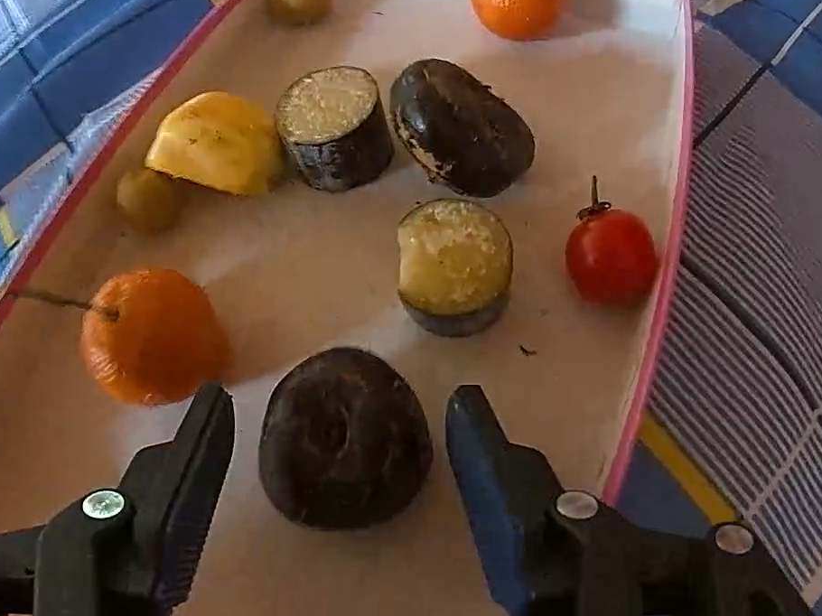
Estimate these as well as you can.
Input: Loading items starting from the right side of the image, is the dark round fruit located at column 345, row 436 loaded after or before the tomato located at column 611, row 256?
Output: after
Input: If this camera image were flipped horizontally twice, which side of the tomato located at column 611, row 256 would the dark round fruit located at column 345, row 436 be on: right or left?
Output: left
